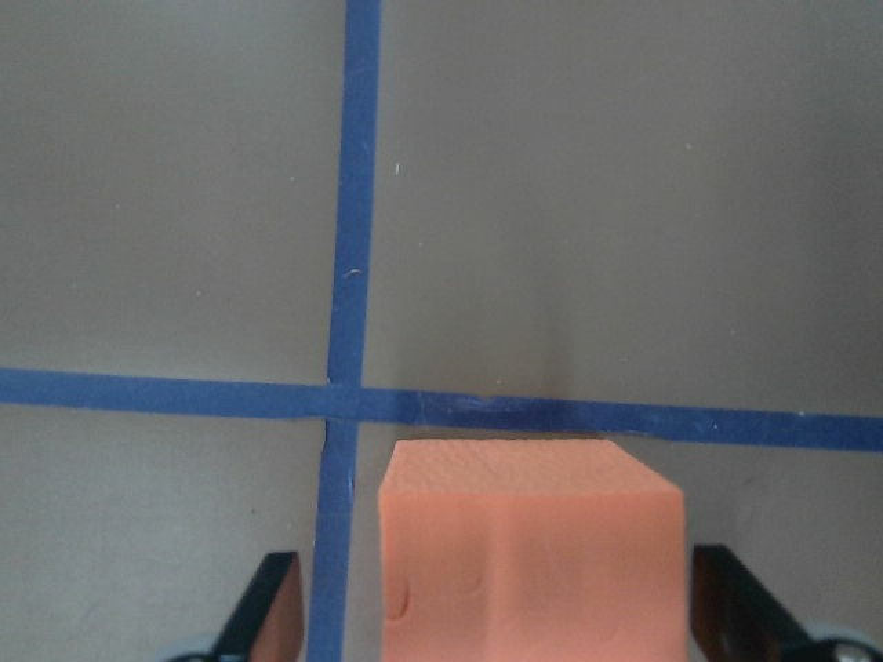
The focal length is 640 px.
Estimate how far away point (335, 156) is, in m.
0.180
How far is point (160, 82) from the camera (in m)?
0.180
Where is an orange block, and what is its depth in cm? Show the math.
Pixel: (529, 550)
Opposite edges: (381, 550), (683, 550)
Size in pixels = 683 - 381 = 302 px
Physical size ~ 5.7 cm
Distance = focal length * physical size / size in pixels = 640 * 5.7 / 302 = 12.1 cm
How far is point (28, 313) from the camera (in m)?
0.180
